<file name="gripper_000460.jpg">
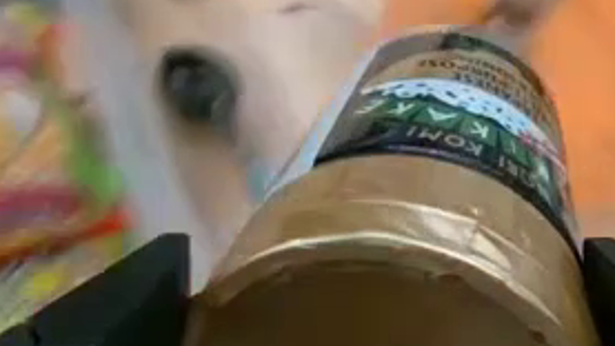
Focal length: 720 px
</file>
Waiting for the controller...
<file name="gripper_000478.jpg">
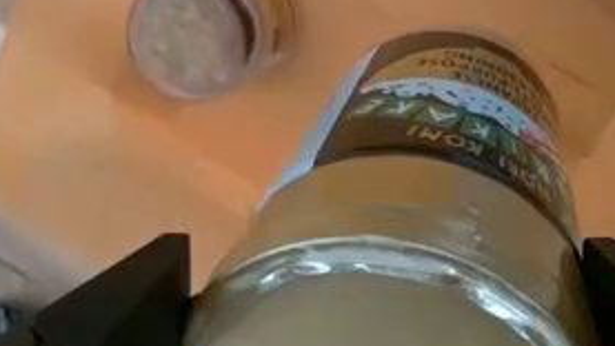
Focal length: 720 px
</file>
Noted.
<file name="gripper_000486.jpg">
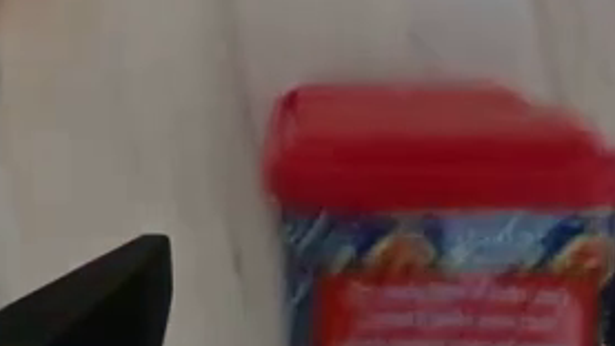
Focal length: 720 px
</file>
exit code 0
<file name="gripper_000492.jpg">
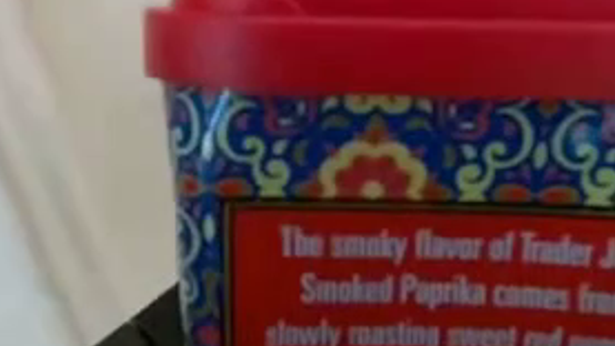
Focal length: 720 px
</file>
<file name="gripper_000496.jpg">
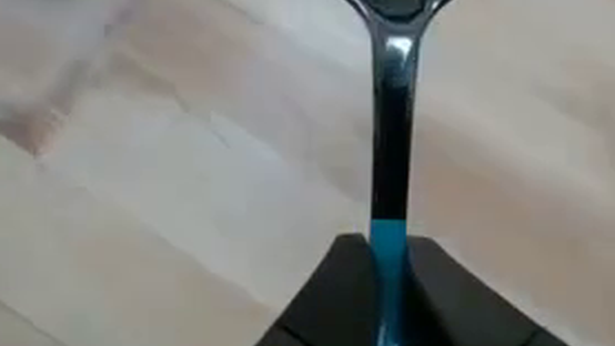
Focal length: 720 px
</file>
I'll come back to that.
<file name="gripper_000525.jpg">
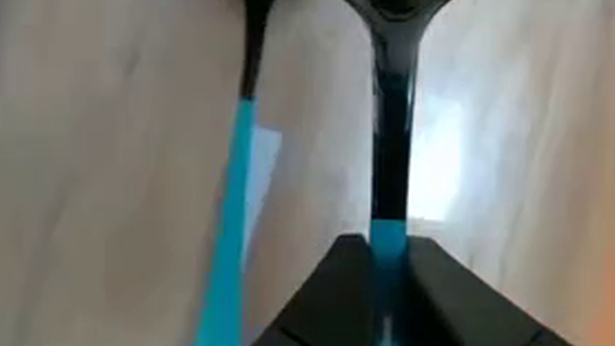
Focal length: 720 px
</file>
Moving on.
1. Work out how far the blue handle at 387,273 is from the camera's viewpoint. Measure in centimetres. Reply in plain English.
Looks like 9.3 cm.
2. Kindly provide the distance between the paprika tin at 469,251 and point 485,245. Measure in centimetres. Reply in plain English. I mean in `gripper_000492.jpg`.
About 0.1 cm.
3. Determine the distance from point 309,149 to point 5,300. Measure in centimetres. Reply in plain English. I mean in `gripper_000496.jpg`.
Best guess: 10.9 cm.
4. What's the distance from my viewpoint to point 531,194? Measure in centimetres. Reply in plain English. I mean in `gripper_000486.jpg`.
Estimated at 8.7 cm.
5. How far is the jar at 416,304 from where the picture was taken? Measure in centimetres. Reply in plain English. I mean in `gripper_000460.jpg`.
8.9 cm, roughly.
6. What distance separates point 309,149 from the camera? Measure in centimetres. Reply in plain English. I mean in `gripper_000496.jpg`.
Roughly 24.2 cm.
